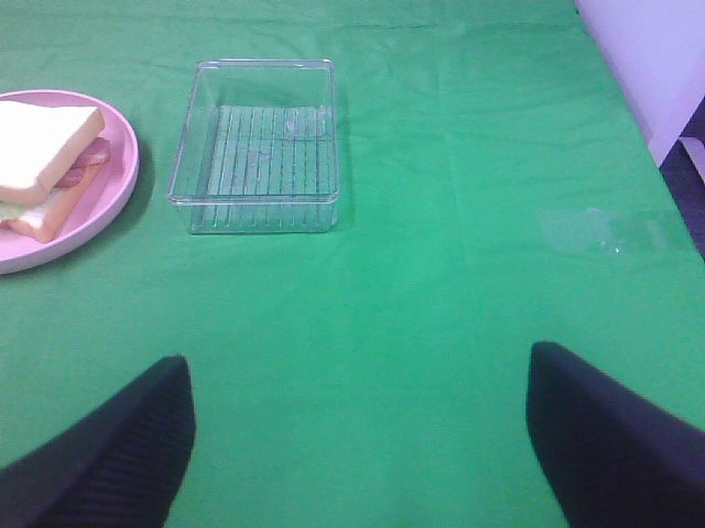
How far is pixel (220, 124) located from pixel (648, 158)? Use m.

0.412 m

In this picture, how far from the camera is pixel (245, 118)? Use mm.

546 mm

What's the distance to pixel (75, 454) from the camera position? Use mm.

79 mm

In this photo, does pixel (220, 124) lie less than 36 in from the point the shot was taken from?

Yes

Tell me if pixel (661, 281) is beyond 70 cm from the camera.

No

